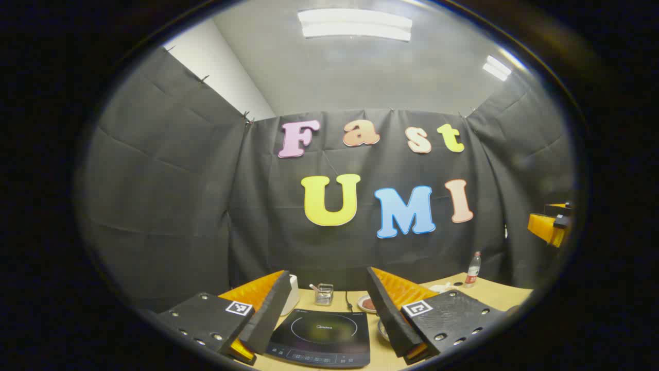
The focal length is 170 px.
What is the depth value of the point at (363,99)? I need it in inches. 92.9in
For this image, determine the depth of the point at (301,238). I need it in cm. 93.0cm
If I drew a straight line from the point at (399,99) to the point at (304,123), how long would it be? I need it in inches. 78.3in
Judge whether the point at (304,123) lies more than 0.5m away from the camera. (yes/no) Yes
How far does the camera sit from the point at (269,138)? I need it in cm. 119.5cm
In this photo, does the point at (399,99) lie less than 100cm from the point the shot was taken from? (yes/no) No
